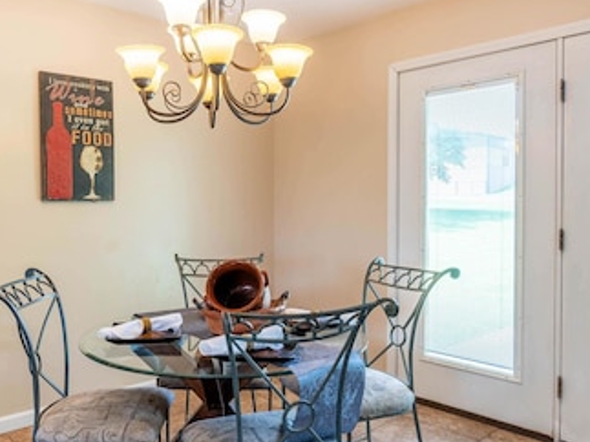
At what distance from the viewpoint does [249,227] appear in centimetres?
412

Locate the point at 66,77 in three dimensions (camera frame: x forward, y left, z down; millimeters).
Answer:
(3085, 1260, -786)

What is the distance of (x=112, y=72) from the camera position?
3.29 m

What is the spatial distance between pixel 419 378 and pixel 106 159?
2.26 meters

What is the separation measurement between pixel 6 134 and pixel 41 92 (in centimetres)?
30

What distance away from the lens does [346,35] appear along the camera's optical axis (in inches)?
151

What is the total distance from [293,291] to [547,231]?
1791mm

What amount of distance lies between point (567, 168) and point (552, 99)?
348 millimetres

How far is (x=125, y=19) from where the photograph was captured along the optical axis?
3372mm

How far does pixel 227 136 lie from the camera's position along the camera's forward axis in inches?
156

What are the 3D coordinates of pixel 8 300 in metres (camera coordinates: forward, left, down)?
(1.97, 1.04, 0.29)

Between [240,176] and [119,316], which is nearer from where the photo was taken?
[119,316]

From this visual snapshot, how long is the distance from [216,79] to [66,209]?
1551mm

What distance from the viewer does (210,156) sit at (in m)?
3.84

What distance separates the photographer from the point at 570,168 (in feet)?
9.51

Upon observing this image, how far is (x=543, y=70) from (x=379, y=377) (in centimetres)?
172

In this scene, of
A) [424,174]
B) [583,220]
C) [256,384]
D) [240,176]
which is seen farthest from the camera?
[240,176]

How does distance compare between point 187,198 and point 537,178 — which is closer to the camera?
point 537,178

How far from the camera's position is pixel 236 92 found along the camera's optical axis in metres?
4.16

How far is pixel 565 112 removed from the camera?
2.92 meters

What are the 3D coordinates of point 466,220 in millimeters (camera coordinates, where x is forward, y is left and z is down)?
(3279, -934, 0)

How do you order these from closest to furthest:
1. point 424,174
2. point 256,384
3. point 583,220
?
point 256,384 < point 583,220 < point 424,174

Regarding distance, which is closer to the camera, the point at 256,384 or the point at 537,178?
the point at 256,384
